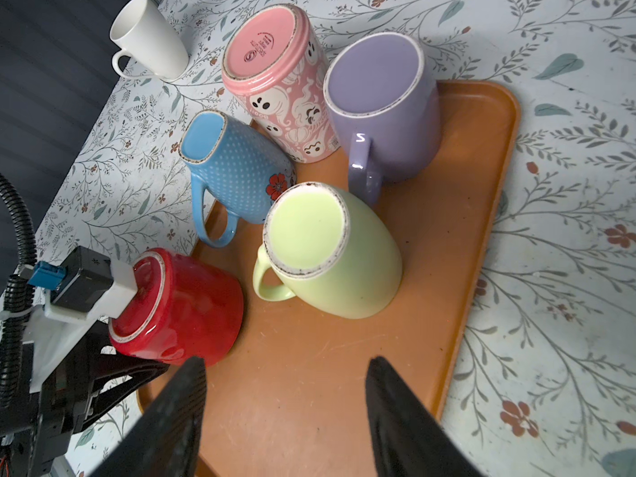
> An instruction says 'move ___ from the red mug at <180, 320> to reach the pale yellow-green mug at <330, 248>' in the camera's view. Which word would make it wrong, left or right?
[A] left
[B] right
A
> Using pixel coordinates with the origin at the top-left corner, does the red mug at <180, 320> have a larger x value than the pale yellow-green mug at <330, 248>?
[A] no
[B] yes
A
